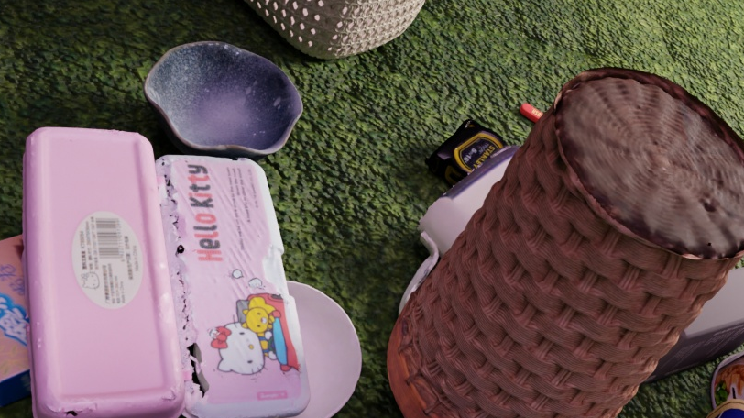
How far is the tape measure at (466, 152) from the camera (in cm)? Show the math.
Edges: (489, 129), (440, 178)
True size ≈ 6.0 cm
Size in pixels = √((489 − 440)² + (178 − 129)²) = 69 px
Focal length ≈ 840 px
Depth = focal length × true size / size in pixels = 840 × 6.0 / 69 = 73.0 cm
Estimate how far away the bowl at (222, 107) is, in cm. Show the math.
Edges: (146, 100), (302, 100)
True size ≈ 11.5 cm
Size in pixels = 302 − 146 = 156 px
Depth = focal length × true size / size in pixels = 840 × 11.5 / 156 = 61.9 cm
